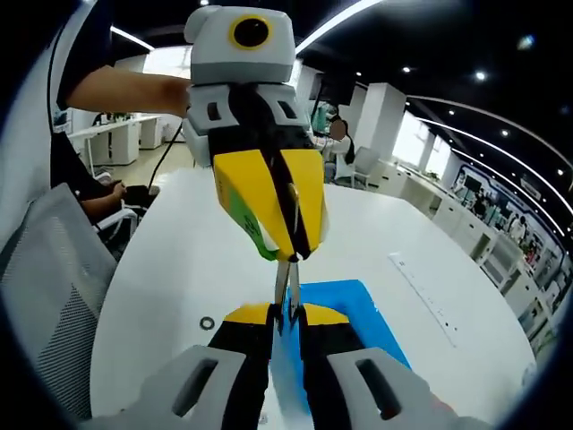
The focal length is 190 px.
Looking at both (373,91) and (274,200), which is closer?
(274,200)

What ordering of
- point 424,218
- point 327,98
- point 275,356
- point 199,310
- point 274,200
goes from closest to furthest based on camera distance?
point 274,200, point 275,356, point 199,310, point 424,218, point 327,98

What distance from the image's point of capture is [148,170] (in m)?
2.160

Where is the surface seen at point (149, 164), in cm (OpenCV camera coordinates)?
(-223.9, -88.8, 234.8)

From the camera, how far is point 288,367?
0.172m

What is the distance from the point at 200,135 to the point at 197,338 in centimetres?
21.6

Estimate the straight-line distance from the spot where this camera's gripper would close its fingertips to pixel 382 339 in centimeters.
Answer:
16.2

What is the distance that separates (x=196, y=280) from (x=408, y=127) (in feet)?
18.423

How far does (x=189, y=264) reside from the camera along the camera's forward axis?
0.881ft

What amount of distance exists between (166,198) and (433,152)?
6.699m

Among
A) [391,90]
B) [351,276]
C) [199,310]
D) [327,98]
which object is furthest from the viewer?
[391,90]

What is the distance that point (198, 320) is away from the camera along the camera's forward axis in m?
0.196

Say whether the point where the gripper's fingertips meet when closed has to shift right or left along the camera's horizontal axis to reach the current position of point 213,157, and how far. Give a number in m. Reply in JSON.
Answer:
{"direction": "left", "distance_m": 0.039}

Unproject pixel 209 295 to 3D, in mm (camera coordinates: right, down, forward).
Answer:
(-110, 106, 234)

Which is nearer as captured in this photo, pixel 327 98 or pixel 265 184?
pixel 265 184

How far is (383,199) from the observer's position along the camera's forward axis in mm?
859

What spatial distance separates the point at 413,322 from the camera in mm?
253

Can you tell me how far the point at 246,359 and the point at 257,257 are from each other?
10.89 inches

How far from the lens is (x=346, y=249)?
1.357 feet

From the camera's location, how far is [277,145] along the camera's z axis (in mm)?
87

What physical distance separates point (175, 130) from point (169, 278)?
4482 millimetres

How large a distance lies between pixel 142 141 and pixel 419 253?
446.6cm

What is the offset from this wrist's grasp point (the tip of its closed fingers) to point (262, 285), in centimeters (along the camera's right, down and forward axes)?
(-4.3, 3.9, 15.1)

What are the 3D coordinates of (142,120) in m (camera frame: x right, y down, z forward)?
(-2.663, -1.813, 2.333)

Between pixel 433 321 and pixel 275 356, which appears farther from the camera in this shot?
pixel 433 321

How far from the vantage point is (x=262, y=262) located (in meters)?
0.321

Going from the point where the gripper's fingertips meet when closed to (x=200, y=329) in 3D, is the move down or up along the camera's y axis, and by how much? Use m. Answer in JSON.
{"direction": "down", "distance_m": 0.073}
